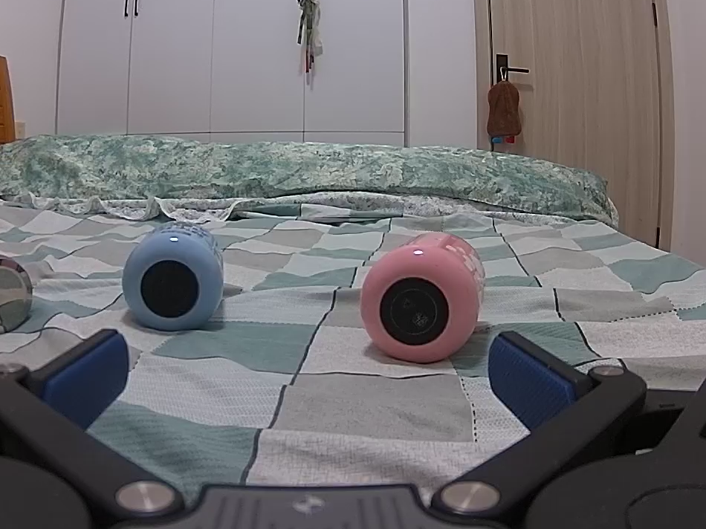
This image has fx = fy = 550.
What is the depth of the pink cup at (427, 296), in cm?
36.7
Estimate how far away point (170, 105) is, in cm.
243.7
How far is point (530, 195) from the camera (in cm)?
109.0
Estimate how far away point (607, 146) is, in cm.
212.5
